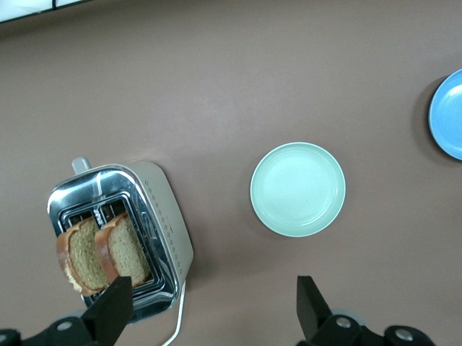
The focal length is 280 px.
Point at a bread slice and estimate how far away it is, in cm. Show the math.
Pixel: (76, 251)
Opposite edges: (74, 225), (88, 294)
Size in the image = √((88 - 74)² + (294 - 225)²) = 70 px
True size ≈ 10.1 cm
Depth = focal length × true size / size in the image = 280 × 10.1 / 70 = 40.4 cm
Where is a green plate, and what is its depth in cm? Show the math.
Pixel: (297, 185)
Opposite edges: (250, 189), (345, 189)
Size in the image = 345 - 250 = 95 px
True size ≈ 19.9 cm
Depth = focal length × true size / size in the image = 280 × 19.9 / 95 = 58.7 cm
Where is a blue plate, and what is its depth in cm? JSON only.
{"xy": [445, 117], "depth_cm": 58.0}
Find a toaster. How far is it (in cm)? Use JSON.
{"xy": [102, 192], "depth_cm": 41.6}
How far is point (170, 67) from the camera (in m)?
0.58
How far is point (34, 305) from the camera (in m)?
0.62
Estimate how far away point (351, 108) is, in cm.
58.8
